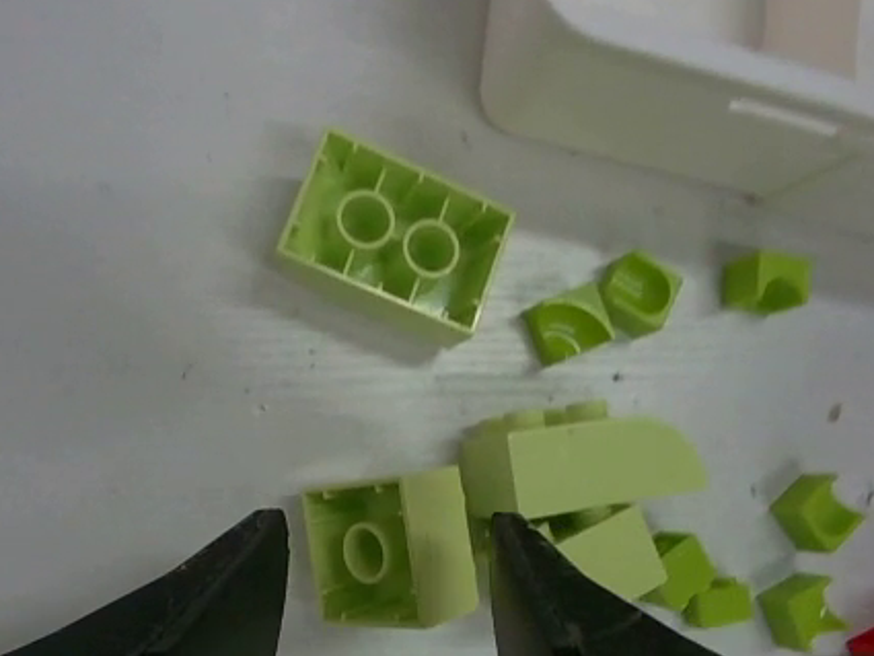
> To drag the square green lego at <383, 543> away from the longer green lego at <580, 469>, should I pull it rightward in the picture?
No
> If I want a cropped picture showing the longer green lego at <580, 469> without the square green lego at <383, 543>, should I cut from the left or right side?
Left
